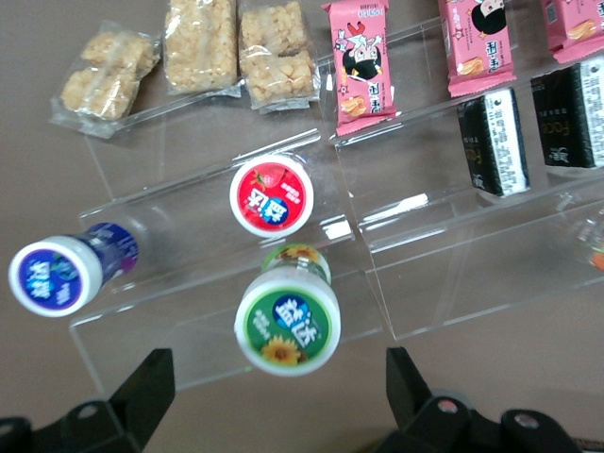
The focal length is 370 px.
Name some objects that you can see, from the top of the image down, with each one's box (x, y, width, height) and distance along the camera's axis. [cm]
- pink snack packet: [322, 0, 74, 136], 32.0 cm
- pink snack packet: [439, 0, 77, 97], 31.3 cm
- clear plastic display rack: [71, 0, 533, 392], 43.4 cm
- black small box: [531, 57, 73, 111], 25.5 cm
- black small box: [458, 88, 71, 108], 25.2 cm

